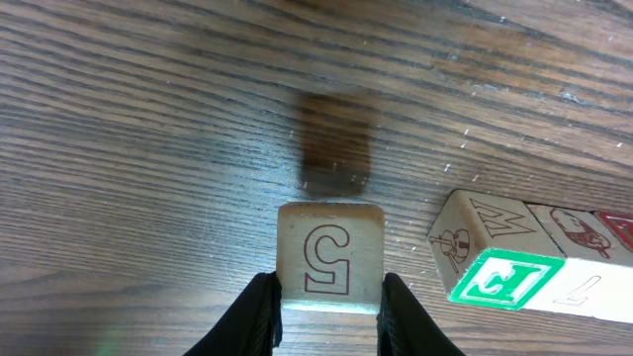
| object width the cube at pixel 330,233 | 3.0 cm |
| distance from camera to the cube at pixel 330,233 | 9.2 cm |
